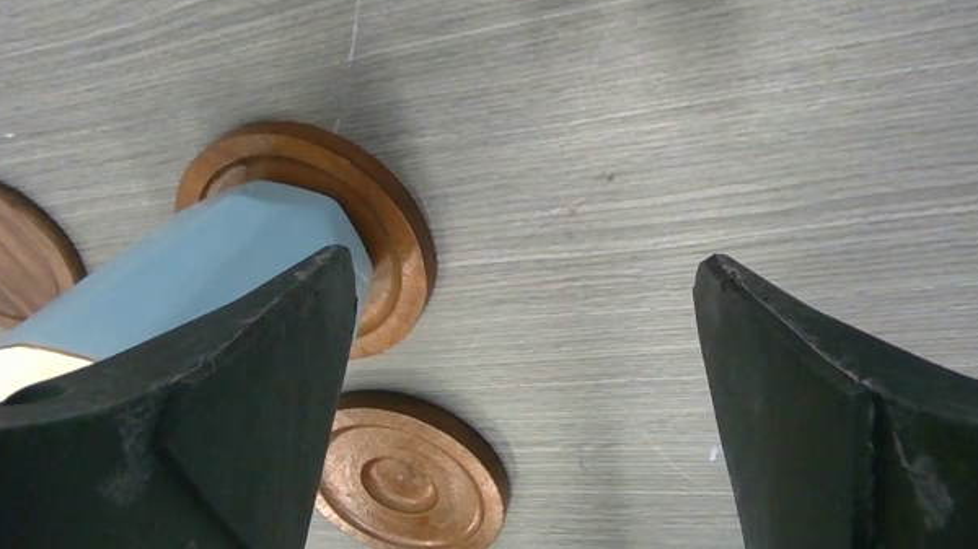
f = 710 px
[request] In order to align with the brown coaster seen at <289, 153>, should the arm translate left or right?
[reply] left
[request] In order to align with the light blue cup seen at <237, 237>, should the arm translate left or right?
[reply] left
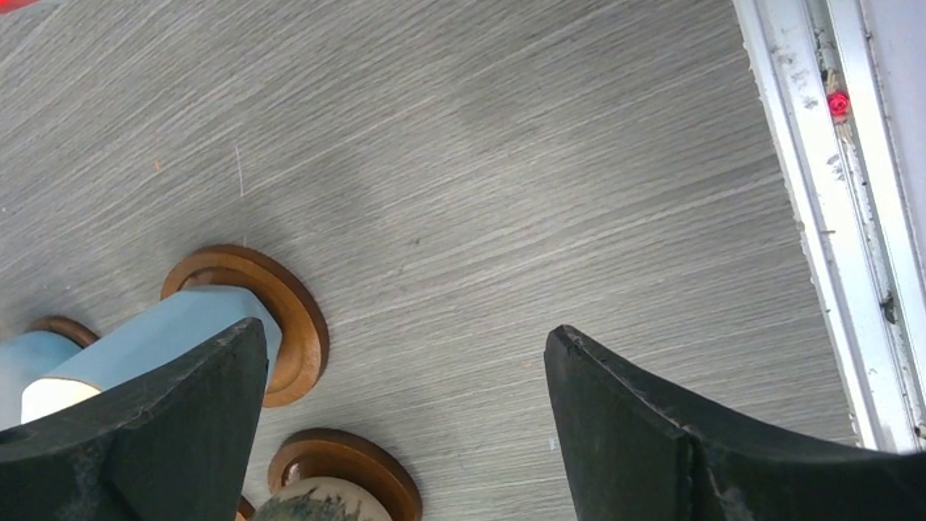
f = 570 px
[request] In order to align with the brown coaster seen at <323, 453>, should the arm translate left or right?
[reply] left
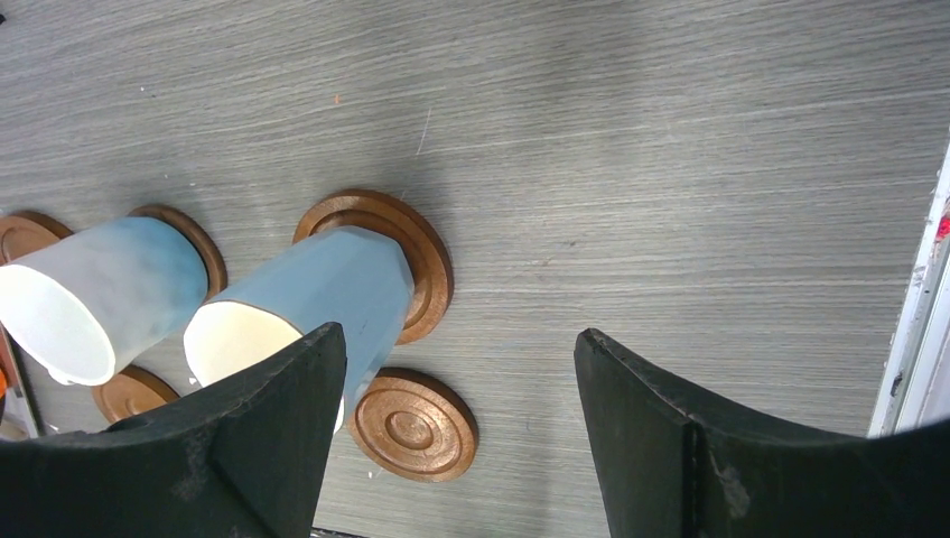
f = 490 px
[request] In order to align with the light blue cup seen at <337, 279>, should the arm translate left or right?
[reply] left
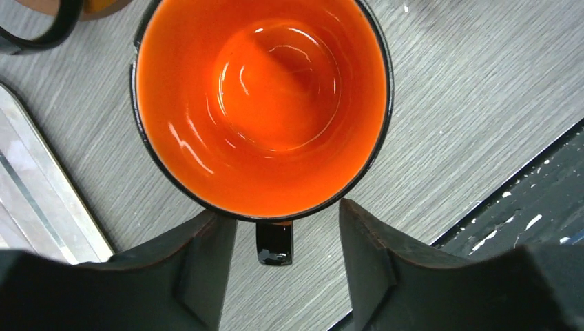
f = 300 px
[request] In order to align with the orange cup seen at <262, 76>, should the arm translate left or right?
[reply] left
